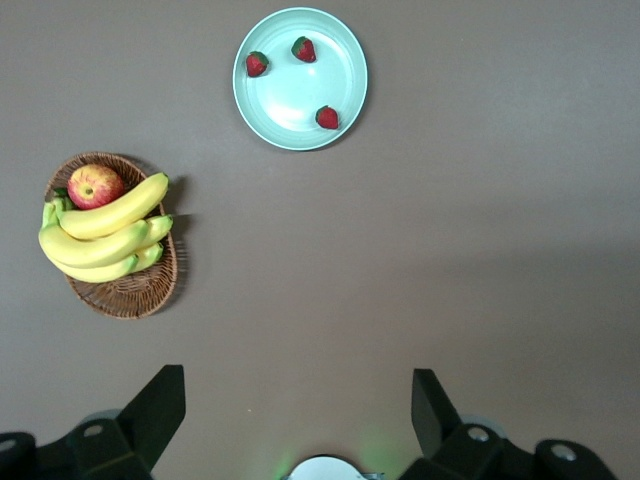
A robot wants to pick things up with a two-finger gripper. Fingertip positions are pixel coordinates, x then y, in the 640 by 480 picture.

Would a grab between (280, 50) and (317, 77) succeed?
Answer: No

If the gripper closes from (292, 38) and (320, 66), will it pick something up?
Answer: Yes

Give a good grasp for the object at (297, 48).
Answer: [[295, 67], [315, 38]]

